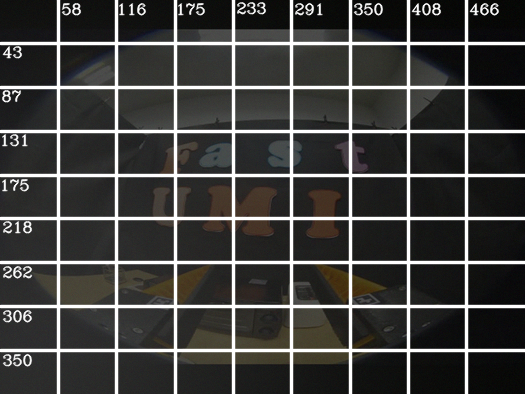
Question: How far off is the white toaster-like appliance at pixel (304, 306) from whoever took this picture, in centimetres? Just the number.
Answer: 37.7

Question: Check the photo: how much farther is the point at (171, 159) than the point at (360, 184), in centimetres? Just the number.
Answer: 24.7

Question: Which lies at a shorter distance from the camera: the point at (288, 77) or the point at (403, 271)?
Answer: point at (403, 271)

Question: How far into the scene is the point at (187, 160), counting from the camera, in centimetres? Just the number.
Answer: 111.4

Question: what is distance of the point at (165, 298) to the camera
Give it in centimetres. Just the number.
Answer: 7.0

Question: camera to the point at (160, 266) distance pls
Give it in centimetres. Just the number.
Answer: 90.2

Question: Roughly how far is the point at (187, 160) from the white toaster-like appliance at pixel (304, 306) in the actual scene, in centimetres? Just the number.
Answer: 115.7

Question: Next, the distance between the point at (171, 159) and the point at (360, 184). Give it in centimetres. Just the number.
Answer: 128.1

